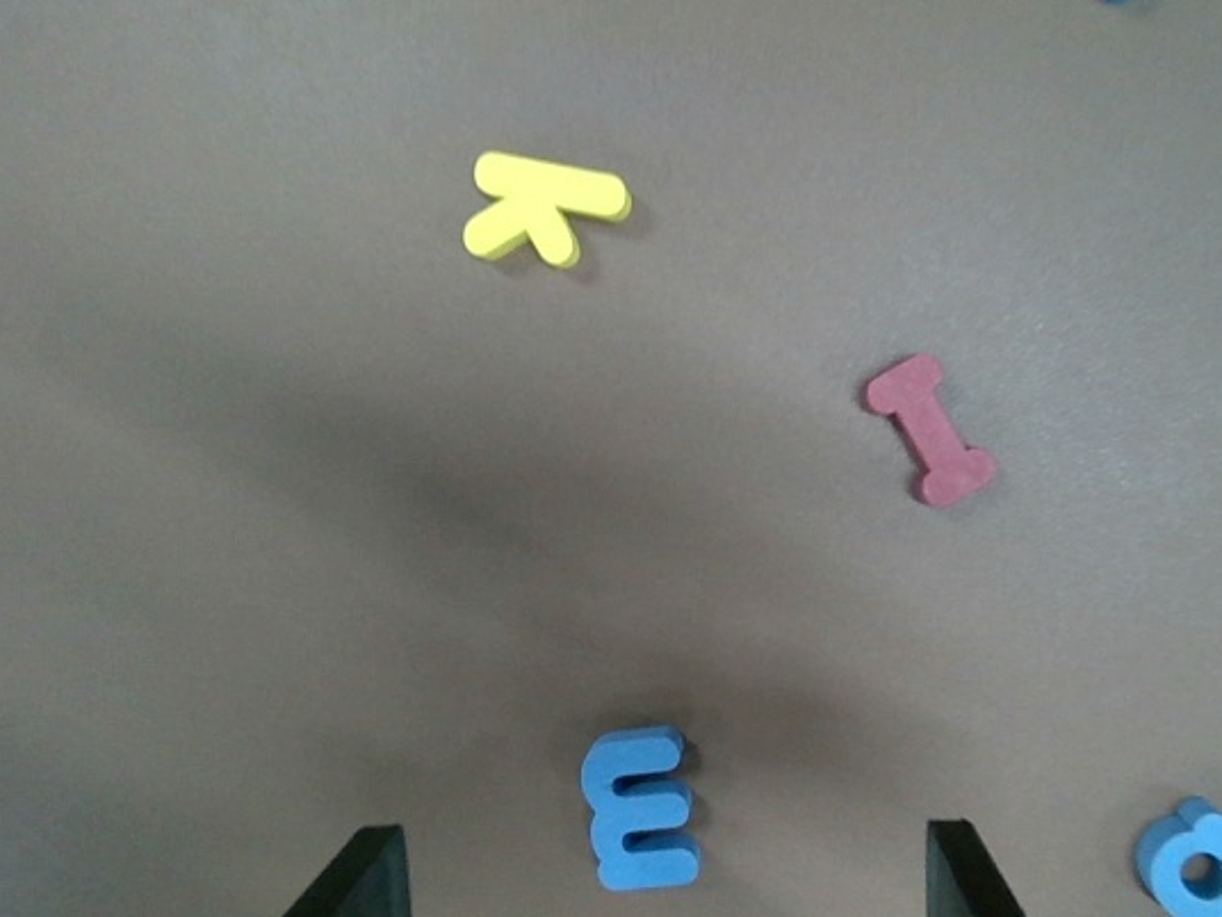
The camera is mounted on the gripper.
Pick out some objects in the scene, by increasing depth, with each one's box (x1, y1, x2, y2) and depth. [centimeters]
1. yellow letter k: [463, 153, 632, 269], 18.9 cm
2. blue plastic piece: [581, 725, 702, 892], 20.2 cm

